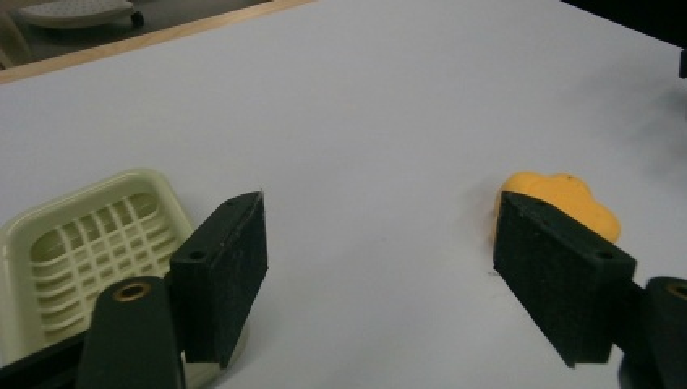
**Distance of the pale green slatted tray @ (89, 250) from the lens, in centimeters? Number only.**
18.9

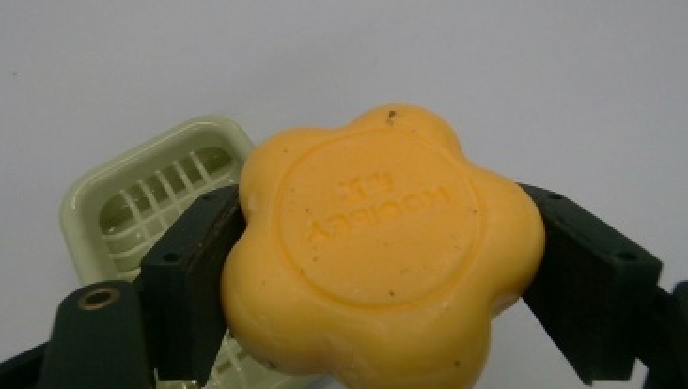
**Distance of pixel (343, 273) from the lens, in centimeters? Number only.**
6.6

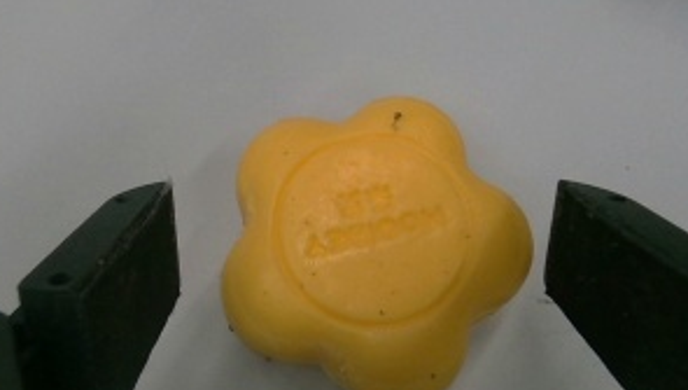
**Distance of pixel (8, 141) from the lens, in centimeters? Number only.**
13.9

